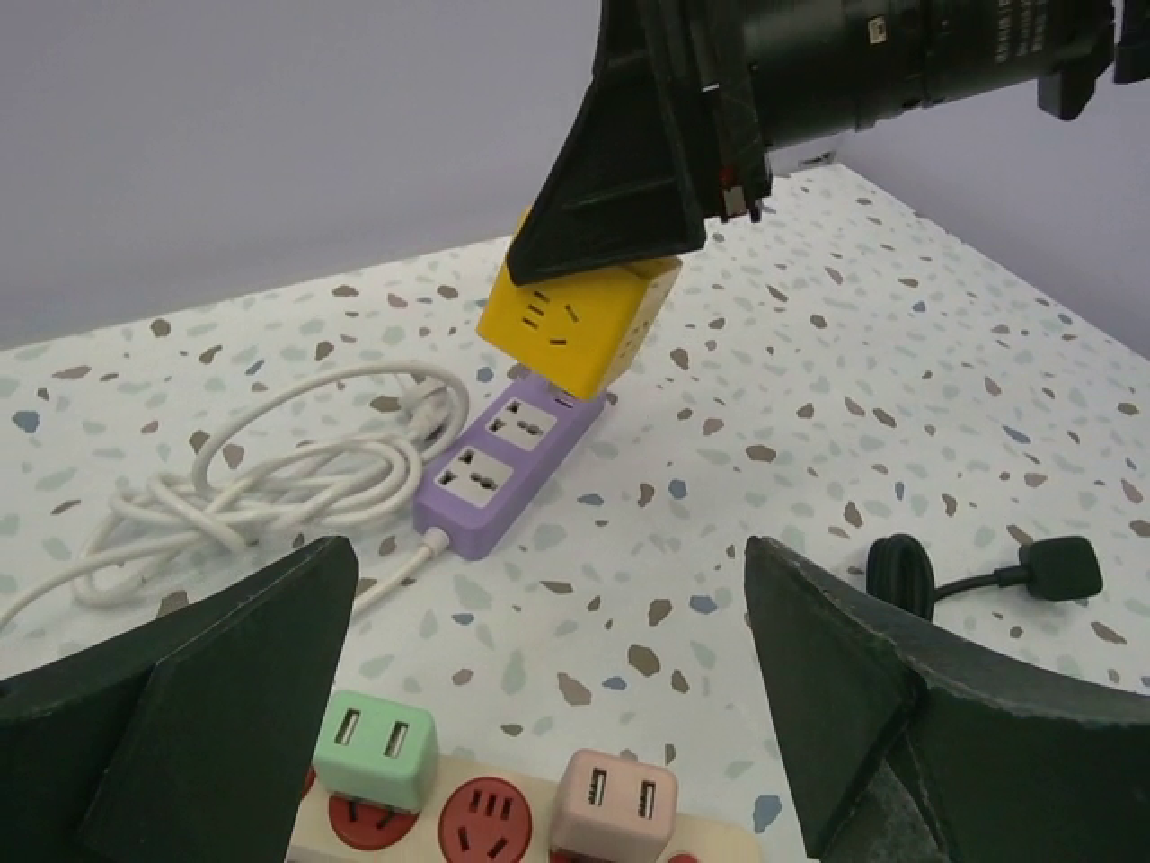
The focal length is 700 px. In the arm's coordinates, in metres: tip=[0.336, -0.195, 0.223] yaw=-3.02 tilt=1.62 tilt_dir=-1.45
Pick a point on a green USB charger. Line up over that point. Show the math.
Green USB charger: at (378, 750)
Where the gripper would land: (516, 816)
Gap right in the picture ≈ -0.051 m
Gap up in the picture ≈ 0.005 m
Picture right, in the arm's axes = (cos(yaw), sin(yaw)) = (cos(-3.02), sin(-3.02)) = (-0.993, -0.121)
Picture up, in the arm's axes = (-sin(yaw), cos(yaw)) = (0.121, -0.993)
Move = gap right × picture right + gap up × picture up = -0.051 × (-0.993, -0.121) + 0.005 × (0.121, -0.993) = (0.051, 0.001) m
Target = tip + move = (0.336, -0.195) + (0.051, 0.001) = (0.387, -0.194) m
Distance to move = √(0.051² + 0.001²) = 0.051 m
Lined up to begin with (within 0.02 m)? 0.051 ≥ 0.02, so no
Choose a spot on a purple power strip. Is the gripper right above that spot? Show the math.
Purple power strip: at (477, 522)
Where the gripper would land: (516, 816)
Gap right in the picture ≈ -0.030 m
Gap up in the picture ≈ 0.142 m
Picture right, in the arm's axes = (cos(yaw), sin(yaw)) = (cos(-3.02), sin(-3.02)) = (-0.993, -0.121)
Picture up, in the arm's axes = (-sin(yaw), cos(yaw)) = (0.121, -0.993)
Move = gap right × picture right + gap up × picture up = -0.030 × (-0.993, -0.121) + 0.142 × (0.121, -0.993) = (0.047, -0.137) m
Target = tip + move = (0.336, -0.195) + (0.047, -0.137) = (0.383, -0.332) m
Distance to move = √(0.047² + (-0.137)²) = 0.145 m
Lined up (within 0.02 m)? 0.145 ≥ 0.02, so no
